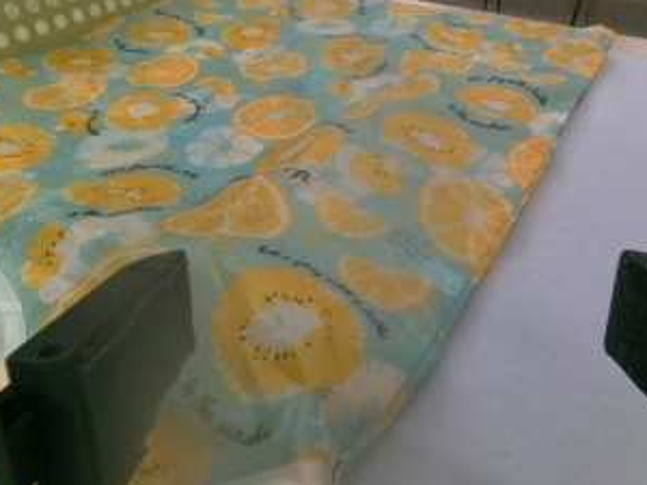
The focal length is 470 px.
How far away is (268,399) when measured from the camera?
0.12 metres

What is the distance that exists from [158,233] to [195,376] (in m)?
0.06

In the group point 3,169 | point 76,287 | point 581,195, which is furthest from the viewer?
point 3,169

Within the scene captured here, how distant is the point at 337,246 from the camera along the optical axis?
171 millimetres

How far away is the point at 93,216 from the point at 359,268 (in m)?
0.10

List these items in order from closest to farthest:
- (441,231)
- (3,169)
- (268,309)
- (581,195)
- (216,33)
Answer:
(268,309) → (441,231) → (581,195) → (3,169) → (216,33)

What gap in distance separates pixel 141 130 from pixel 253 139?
0.07 metres

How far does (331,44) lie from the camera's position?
35.0 cm

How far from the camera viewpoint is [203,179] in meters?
0.23

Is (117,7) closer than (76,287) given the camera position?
No

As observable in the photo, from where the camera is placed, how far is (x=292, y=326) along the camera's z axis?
5.06 inches

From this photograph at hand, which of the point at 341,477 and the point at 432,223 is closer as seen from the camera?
the point at 341,477

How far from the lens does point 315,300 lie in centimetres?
13.7

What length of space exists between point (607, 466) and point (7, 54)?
0.42 metres

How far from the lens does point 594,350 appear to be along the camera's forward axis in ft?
0.52

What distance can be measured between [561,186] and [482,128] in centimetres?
5.0

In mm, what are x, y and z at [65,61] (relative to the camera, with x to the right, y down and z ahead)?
(-185, -131, 349)

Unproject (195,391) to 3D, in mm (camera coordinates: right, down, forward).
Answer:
(-34, 39, 127)

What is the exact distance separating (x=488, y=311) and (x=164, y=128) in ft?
0.67

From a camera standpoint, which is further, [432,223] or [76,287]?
[432,223]

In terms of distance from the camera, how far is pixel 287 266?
5.83 inches

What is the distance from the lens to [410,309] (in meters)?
0.15

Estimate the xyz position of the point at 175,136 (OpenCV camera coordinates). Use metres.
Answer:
(-0.082, -0.059, 0.268)
